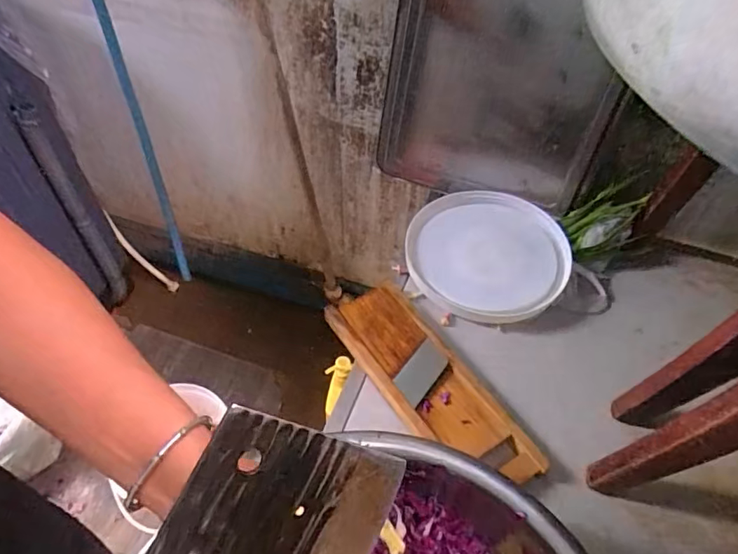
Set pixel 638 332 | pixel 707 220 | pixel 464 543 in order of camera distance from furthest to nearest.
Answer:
1. pixel 707 220
2. pixel 638 332
3. pixel 464 543

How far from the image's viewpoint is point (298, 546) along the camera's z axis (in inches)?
8.50

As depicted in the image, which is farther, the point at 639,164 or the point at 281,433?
the point at 639,164

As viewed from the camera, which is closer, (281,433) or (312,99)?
(281,433)

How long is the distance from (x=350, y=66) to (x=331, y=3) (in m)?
0.097

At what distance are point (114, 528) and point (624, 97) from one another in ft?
3.964

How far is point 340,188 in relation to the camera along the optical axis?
994mm

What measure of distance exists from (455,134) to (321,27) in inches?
10.85

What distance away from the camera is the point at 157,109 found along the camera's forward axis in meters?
1.024

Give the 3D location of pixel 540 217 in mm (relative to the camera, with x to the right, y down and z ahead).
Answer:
(251, -87, 729)

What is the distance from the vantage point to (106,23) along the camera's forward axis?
2.486 ft

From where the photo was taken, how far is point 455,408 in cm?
56.9

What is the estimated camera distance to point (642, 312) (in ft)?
2.280

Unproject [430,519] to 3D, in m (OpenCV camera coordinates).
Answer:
(0.055, 0.217, 0.443)

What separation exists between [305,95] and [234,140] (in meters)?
0.216

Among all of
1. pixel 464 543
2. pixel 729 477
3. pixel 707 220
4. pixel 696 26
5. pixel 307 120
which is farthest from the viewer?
pixel 307 120

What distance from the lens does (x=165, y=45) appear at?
895mm

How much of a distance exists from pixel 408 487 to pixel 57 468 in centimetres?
97.1

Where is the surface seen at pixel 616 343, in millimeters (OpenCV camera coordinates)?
(325, 87, 653)

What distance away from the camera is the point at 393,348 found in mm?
609

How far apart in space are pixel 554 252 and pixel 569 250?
1.24 inches

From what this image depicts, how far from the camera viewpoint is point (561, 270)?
68.2cm

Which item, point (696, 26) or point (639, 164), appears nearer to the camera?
point (696, 26)
